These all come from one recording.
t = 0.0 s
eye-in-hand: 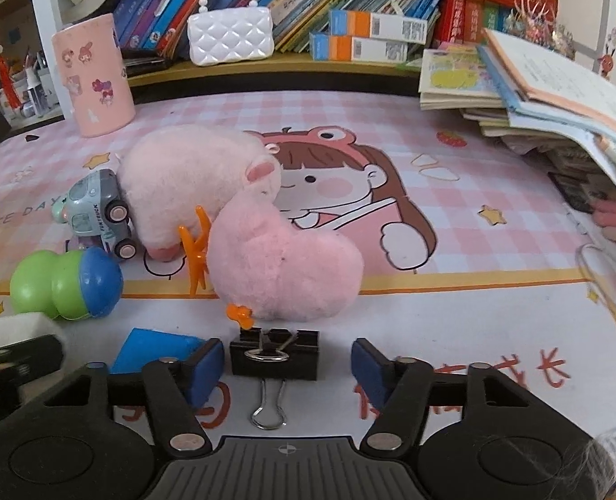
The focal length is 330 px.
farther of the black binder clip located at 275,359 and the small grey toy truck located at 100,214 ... the small grey toy truck
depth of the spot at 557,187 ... 300 mm
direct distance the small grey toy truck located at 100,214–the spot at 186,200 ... 55 mm
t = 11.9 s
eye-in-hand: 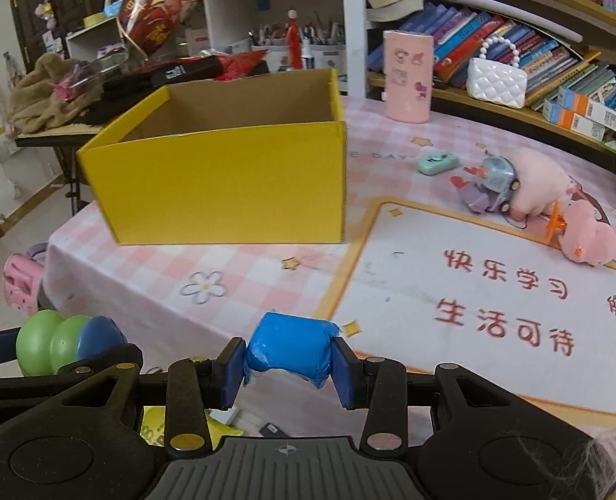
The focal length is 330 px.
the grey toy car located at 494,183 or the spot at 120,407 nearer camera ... the spot at 120,407
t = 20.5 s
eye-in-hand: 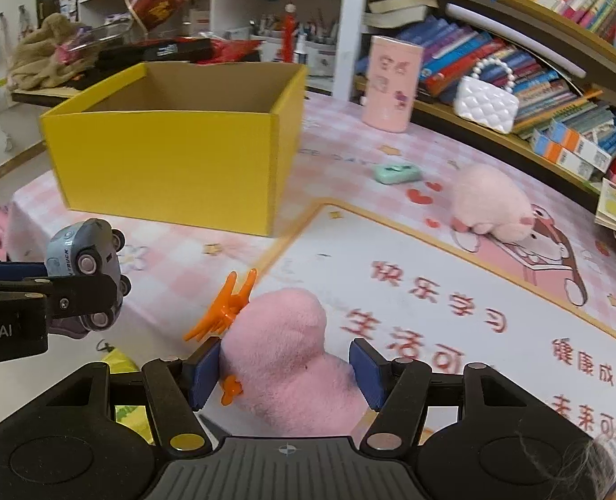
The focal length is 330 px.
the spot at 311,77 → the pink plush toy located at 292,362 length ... 819 mm
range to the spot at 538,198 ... 479 mm
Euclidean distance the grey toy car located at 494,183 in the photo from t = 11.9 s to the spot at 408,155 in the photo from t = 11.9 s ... 164 mm
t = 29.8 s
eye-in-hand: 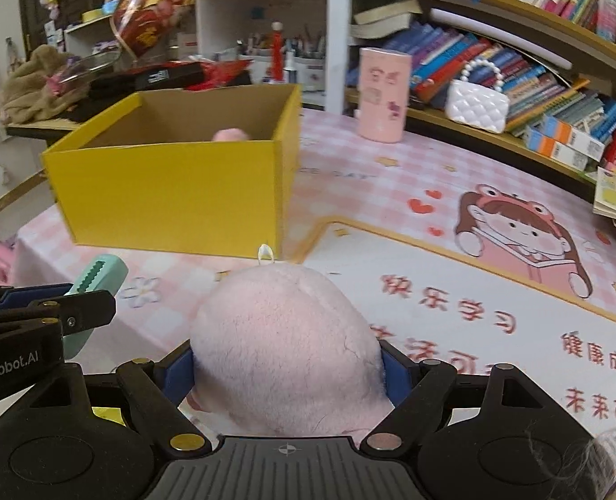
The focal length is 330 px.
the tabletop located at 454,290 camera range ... 303 mm
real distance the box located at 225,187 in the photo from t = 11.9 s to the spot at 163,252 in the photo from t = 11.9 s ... 104 mm
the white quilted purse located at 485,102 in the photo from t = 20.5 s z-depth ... 546 mm
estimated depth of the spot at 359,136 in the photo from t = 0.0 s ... 347 mm
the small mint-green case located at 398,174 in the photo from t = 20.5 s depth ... 414 mm
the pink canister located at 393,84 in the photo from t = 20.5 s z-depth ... 502 mm
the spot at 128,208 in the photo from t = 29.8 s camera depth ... 287 mm
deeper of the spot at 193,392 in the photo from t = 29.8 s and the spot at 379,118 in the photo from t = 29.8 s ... the spot at 379,118 in the photo from t = 29.8 s
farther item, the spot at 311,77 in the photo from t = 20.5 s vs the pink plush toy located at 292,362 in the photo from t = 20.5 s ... the spot at 311,77 in the photo from t = 20.5 s
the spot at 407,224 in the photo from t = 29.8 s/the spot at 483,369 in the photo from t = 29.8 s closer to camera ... the spot at 483,369 in the photo from t = 29.8 s
